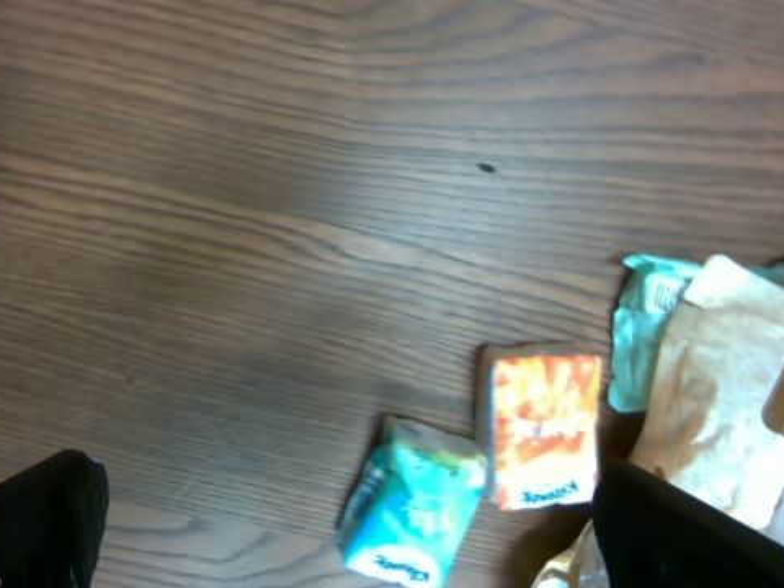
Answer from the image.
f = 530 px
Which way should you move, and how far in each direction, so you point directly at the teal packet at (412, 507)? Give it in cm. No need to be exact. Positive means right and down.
+3, +12
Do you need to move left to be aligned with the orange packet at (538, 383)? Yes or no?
no
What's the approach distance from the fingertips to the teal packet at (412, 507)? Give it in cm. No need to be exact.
10
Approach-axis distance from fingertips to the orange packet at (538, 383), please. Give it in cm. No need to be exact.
13
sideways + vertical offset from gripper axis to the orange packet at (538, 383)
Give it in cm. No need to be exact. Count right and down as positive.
+9, +7
